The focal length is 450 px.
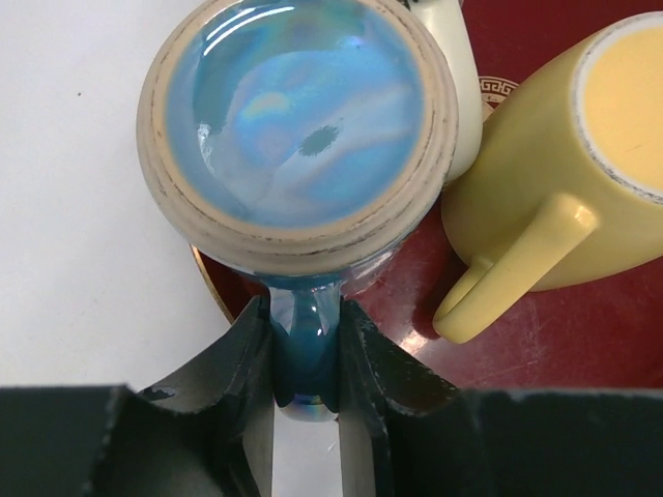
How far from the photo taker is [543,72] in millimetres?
133

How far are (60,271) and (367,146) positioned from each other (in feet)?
0.637

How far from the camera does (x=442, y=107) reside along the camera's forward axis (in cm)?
10.8

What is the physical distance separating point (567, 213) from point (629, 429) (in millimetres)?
105

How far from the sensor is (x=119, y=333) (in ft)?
0.720

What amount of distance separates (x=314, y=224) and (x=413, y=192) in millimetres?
24

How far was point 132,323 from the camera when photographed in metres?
0.220

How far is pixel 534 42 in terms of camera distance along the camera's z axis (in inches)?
9.30

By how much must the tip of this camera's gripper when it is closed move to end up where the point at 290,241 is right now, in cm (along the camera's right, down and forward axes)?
(-0.3, -2.1, -4.6)

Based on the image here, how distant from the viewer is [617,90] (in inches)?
4.72

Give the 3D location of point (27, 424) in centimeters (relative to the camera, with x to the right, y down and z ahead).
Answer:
(-2.2, 1.3, 3.1)

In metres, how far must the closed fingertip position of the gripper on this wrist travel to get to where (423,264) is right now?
0.085

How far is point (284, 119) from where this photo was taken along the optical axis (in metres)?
0.108

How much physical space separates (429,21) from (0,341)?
0.244 m

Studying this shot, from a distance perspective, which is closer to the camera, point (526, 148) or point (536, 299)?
point (526, 148)

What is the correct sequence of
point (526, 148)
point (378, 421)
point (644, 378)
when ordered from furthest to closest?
point (644, 378)
point (526, 148)
point (378, 421)

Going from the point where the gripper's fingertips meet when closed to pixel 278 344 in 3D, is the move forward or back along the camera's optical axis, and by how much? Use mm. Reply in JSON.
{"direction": "back", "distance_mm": 30}

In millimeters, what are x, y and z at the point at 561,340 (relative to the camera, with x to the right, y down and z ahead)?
(106, 42, 208)

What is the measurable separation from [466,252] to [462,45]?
0.292ft

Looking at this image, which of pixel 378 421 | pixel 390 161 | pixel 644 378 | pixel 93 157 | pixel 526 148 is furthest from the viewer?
pixel 93 157

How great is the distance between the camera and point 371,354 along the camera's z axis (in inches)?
3.72

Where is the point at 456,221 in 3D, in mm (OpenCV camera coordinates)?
(52, -11, 190)

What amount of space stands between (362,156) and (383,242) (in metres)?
0.021

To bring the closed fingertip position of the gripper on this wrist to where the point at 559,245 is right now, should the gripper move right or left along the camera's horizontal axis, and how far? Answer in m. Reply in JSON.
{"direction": "right", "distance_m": 0.072}

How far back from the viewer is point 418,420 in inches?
1.77

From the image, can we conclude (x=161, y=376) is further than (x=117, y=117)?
No
